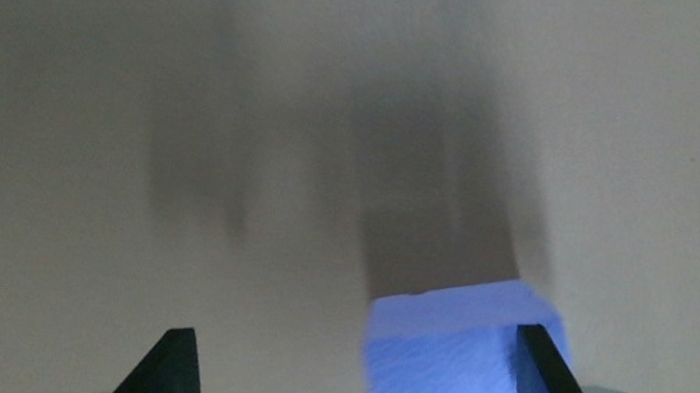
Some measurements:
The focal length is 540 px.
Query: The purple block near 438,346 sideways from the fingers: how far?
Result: I'd say 24mm to the right.
